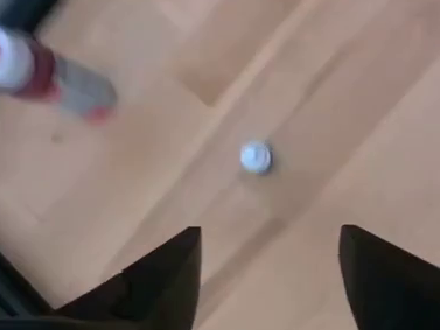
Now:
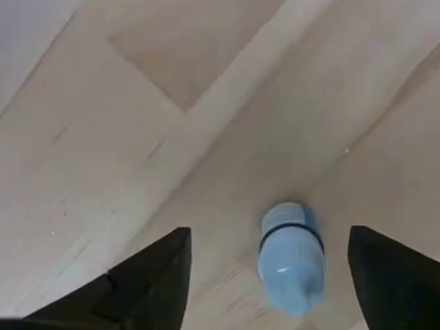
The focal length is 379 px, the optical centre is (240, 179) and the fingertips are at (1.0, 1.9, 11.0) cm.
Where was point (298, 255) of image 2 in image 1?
[260, 157]
